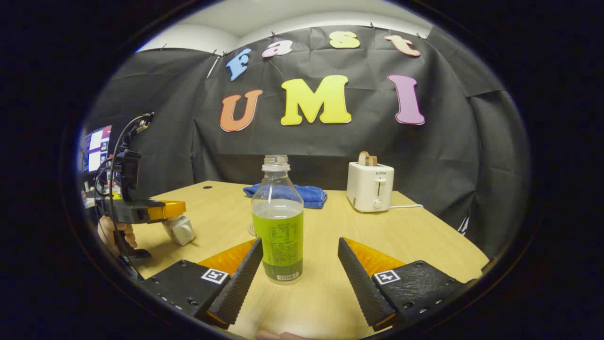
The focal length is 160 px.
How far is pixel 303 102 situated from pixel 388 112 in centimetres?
42.1

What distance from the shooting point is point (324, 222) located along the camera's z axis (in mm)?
391

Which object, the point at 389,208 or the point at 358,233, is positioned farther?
the point at 389,208

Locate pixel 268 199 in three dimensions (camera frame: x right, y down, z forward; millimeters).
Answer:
(-36, 30, 154)

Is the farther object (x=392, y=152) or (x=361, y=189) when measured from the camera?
(x=392, y=152)

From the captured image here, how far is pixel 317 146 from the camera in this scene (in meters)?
0.689

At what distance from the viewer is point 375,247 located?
0.256 metres

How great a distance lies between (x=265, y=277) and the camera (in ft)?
0.605

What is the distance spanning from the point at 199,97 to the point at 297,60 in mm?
1000

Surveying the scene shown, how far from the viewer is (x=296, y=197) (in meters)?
0.166

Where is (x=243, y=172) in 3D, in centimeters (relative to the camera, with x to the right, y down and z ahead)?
(-35.9, -1.1, 86.4)

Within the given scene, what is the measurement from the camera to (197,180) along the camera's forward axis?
3.460 ft

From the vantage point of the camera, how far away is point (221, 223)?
1.198ft

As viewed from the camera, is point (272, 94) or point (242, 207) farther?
point (272, 94)

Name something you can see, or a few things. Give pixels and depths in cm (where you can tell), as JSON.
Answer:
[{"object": "wooden table", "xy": [424, 236], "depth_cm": 25.0}, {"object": "screen", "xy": [96, 148]}, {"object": "clear water bottle", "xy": [278, 222]}]

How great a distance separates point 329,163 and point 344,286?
0.578 metres

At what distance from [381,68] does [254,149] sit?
35.39 inches

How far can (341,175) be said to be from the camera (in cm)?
67.5
